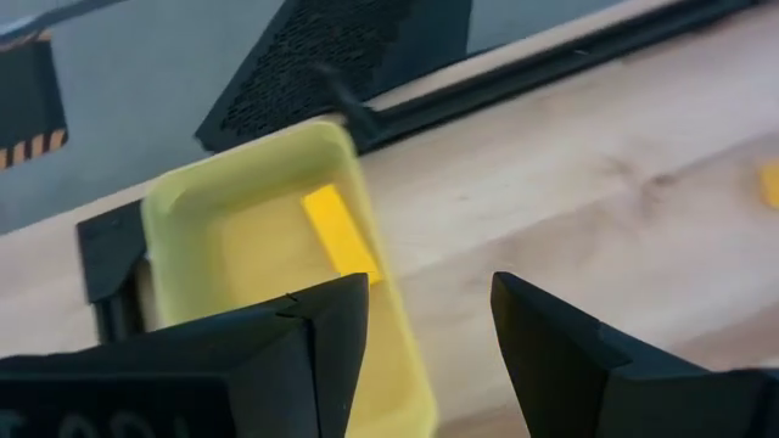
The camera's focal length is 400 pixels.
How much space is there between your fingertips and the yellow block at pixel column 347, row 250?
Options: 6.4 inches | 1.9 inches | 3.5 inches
6.4 inches
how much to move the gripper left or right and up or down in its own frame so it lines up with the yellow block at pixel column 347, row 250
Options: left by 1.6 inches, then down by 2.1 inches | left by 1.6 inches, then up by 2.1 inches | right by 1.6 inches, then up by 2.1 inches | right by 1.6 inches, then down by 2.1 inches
left by 1.6 inches, then down by 2.1 inches
